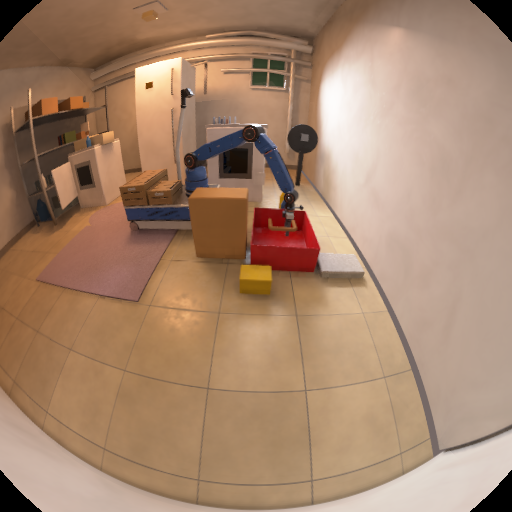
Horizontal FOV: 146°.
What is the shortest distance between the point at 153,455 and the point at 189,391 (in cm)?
34.8

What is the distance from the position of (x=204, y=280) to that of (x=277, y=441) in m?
0.981

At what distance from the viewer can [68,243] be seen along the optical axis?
1463 mm

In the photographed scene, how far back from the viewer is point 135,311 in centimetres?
99.0

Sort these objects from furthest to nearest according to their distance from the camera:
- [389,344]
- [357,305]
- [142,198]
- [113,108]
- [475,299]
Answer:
[113,108]
[142,198]
[357,305]
[389,344]
[475,299]

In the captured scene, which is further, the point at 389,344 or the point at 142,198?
the point at 142,198

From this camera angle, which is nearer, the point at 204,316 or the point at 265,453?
the point at 265,453

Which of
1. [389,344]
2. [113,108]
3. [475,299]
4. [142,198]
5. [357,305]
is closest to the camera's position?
[475,299]

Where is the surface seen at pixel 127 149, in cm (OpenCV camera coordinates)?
(-284.7, -236.0, 337.9)

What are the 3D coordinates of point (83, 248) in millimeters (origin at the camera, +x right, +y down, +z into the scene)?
(-1632, -71, 1408)

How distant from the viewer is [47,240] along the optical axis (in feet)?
5.000

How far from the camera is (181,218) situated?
5.160ft

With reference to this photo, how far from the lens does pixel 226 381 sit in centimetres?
74.5

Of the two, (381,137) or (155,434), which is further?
(381,137)

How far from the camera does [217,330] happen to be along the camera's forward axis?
3.133 ft

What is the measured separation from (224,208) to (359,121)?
4.939 ft

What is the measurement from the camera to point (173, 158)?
8.239 feet

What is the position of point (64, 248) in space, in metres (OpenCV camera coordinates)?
(-1.962, -0.077, 1.393)

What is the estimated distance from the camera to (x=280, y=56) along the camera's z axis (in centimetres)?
226.5

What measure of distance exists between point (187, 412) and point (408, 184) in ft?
5.388

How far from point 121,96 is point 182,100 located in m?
3.224

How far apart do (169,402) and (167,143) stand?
2.956 m

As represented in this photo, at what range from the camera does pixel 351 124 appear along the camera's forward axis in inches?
61.04
